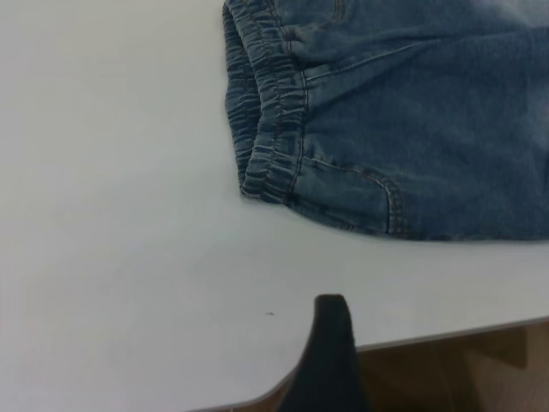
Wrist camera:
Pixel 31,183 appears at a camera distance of 18.1 inches.
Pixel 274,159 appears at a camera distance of 17.4 inches.
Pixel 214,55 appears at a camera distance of 20.8 inches.
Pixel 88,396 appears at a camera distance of 14.5 inches.
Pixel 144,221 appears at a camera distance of 17.4 inches.
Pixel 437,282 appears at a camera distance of 16.0 inches.
